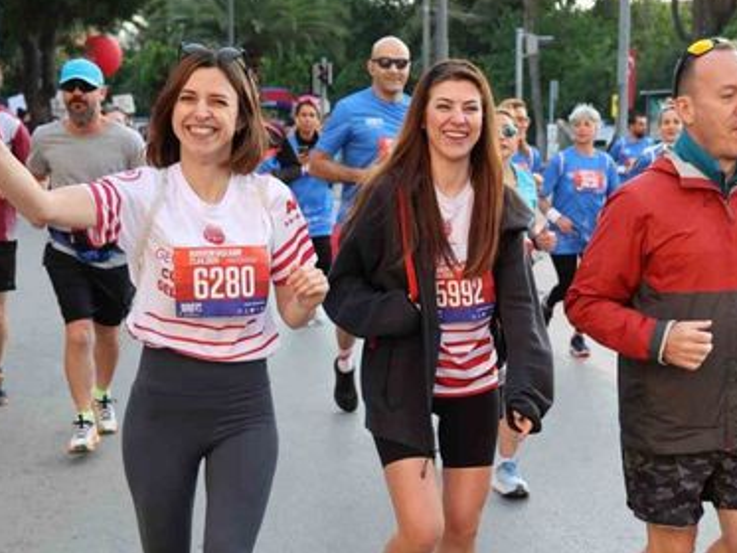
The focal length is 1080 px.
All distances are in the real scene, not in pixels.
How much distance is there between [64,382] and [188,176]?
455 cm

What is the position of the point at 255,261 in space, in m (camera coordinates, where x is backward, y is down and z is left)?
(-3.10, -0.04, 0.32)

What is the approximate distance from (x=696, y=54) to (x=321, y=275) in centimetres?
124

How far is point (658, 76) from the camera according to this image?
47.6 meters

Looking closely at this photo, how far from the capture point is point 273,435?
314 centimetres

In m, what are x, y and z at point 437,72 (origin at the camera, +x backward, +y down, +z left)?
(-3.36, -0.64, -0.22)

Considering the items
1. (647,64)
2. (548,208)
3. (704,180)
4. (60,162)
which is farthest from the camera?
(647,64)

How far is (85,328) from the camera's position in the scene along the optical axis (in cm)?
575

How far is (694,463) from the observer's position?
2914 mm

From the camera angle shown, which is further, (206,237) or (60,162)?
(60,162)

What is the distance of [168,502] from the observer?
307 cm

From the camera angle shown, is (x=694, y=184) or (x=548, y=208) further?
(x=548, y=208)

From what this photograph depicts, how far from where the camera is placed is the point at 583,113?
8.12 m

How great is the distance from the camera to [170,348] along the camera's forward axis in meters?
3.09

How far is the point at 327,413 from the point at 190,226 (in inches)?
140

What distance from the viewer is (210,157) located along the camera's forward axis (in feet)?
10.5

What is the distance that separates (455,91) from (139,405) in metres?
1.31

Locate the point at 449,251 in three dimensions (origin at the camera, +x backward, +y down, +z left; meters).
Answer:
(-3.20, -0.07, -0.24)

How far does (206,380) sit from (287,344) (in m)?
5.75

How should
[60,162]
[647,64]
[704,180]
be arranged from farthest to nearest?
[647,64], [60,162], [704,180]

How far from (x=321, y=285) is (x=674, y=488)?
114cm

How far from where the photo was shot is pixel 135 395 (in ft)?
10.4
